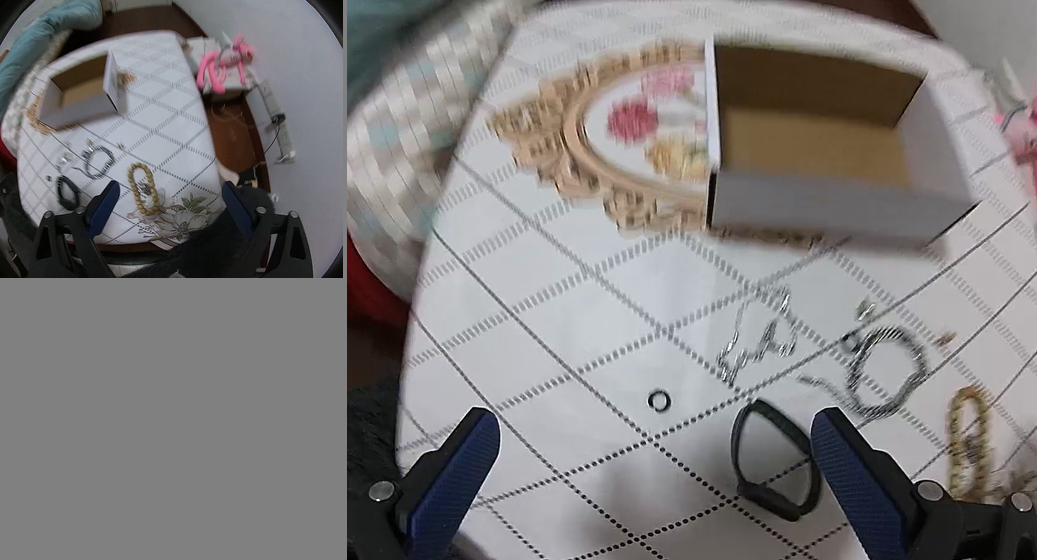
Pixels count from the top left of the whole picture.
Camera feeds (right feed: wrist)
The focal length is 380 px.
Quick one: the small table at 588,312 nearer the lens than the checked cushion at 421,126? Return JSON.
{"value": true}
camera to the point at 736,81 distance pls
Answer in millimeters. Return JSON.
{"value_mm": 261}
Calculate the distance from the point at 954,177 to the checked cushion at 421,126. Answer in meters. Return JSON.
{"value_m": 0.452}
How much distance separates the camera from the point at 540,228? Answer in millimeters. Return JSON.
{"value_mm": 256}
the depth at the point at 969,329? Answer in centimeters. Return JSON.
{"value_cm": 23.8}
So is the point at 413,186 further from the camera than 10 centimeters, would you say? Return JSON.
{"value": true}
